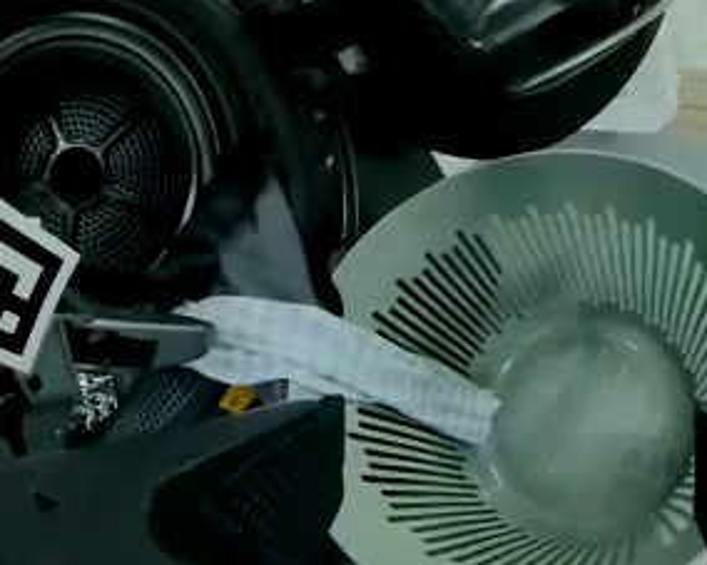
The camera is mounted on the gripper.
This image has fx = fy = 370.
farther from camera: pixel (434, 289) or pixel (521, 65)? pixel (434, 289)
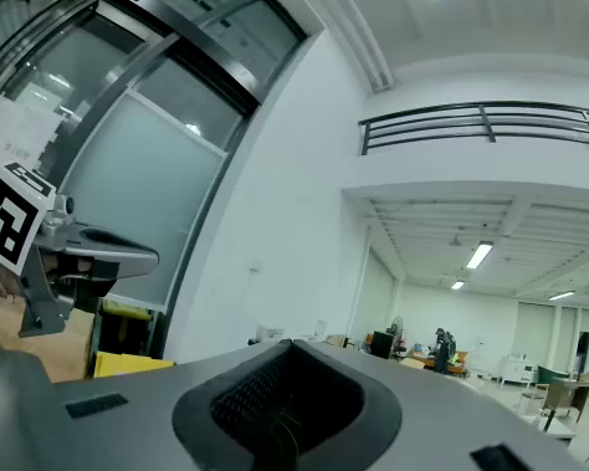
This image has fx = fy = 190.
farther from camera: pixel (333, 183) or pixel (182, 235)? pixel (333, 183)
